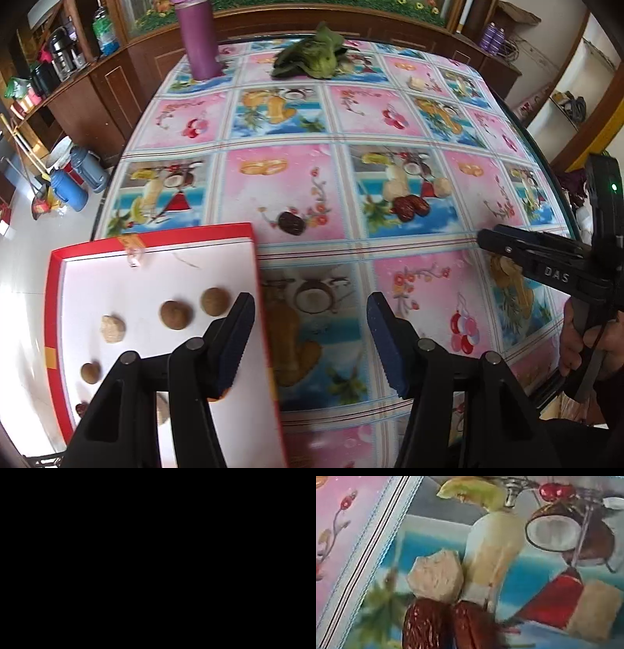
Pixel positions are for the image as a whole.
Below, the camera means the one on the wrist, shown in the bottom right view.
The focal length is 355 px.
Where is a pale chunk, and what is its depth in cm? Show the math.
Location: (435, 575)
Endpoints: (406, 576), (463, 576)
Apparent span = 463 - 406 = 57 px
Real span ≈ 2.5 cm
Depth = focal length × real span / apparent span = 355 × 2.5 / 57 = 15.6 cm
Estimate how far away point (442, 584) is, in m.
0.148
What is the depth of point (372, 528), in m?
0.185
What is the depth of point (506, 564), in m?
0.158
